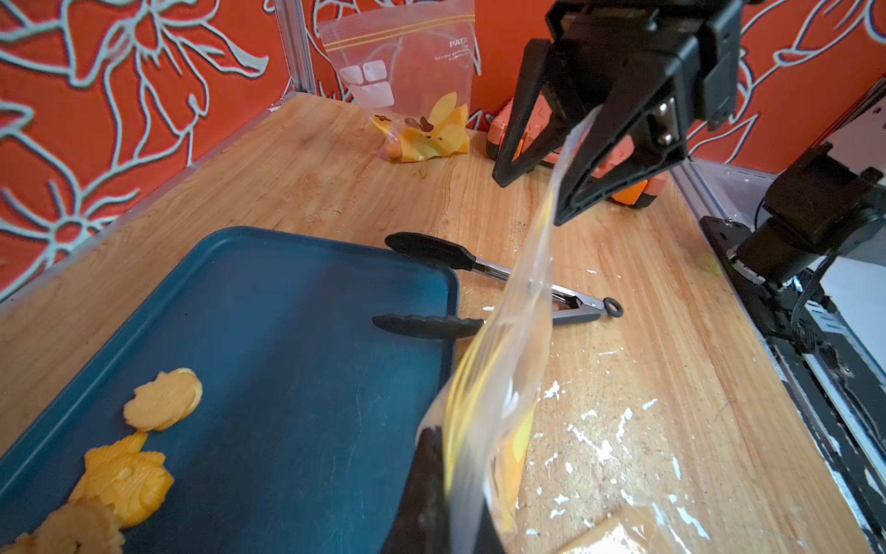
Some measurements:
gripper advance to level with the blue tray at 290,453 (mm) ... 76
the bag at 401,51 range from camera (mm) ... 369
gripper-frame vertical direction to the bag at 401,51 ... up
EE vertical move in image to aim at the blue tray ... down
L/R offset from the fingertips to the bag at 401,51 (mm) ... left: 55
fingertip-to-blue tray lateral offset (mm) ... left: 110
